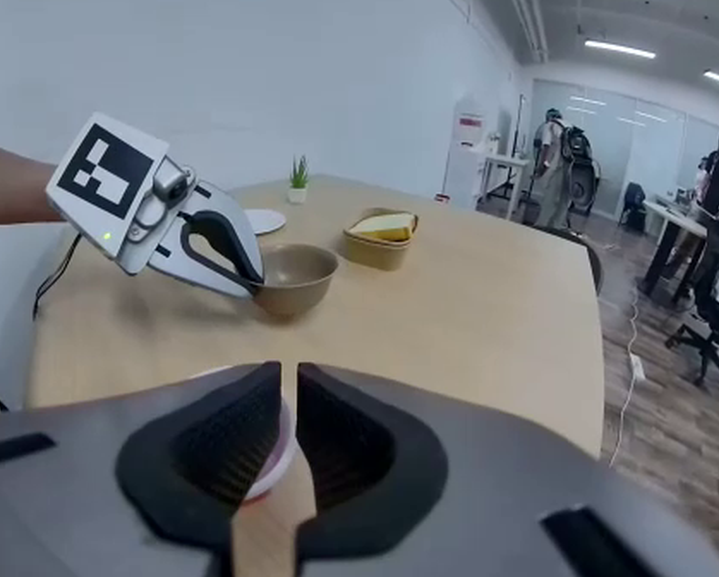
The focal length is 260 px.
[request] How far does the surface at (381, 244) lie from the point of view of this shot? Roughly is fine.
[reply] 16 inches
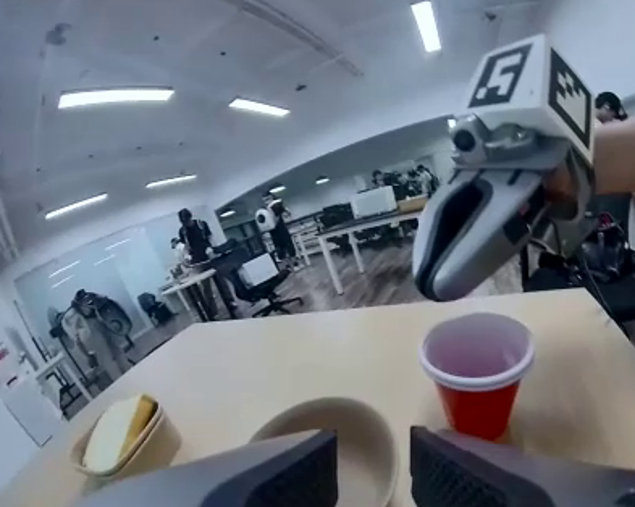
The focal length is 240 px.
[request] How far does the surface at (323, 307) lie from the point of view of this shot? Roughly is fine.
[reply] 105 inches
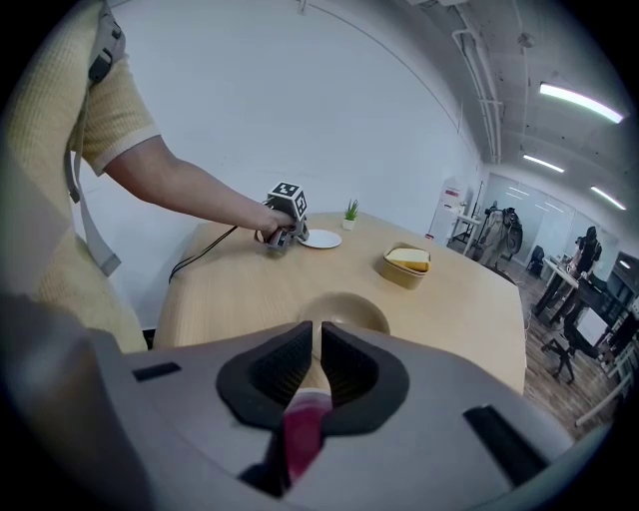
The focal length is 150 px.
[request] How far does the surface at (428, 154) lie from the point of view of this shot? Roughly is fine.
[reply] 52 inches
